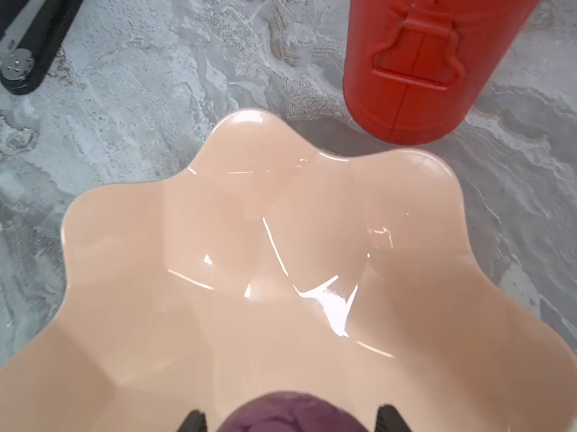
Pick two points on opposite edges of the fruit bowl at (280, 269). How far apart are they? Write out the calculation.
Physical size ≈ 23.5 cm
Opposite edges: (48, 324), (545, 324)
Apparent size = 545 − 48 = 497 px
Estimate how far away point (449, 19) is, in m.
0.135
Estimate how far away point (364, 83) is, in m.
0.195
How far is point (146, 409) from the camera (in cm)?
19.0
